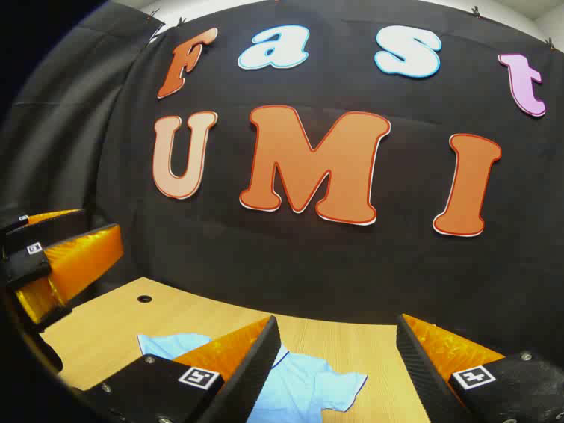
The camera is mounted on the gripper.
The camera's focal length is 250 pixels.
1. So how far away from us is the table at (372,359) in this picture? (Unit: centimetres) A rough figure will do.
45 cm
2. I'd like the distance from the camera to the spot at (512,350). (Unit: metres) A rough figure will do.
0.35 m
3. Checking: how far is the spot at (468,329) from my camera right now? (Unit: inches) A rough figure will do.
20 in
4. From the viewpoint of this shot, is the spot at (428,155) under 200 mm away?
no
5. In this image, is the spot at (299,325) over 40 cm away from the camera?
yes
